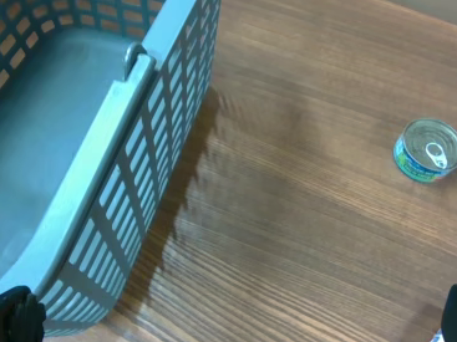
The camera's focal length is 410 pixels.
Query: Splitting the photo down the middle, which half would be wrong to throw away if the part of the basket seen at <30, 44> is needed, right or left?
Result: left
Query: To centre the basket seen at <30, 44> in a zoomed-in view, which direction should the image itself be dragged, left or right?
Result: right
